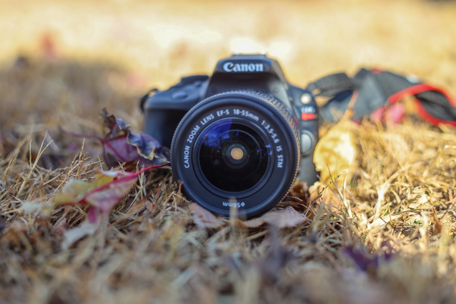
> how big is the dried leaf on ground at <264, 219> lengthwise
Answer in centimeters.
Roughly 7 cm
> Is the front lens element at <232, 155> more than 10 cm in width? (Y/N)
N
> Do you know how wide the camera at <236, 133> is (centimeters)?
Roughly 11 cm
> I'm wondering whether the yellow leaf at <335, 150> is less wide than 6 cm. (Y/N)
Y
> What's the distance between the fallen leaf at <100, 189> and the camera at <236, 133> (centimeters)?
Roughly 9 cm
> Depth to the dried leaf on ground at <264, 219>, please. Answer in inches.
Roughly 14 in
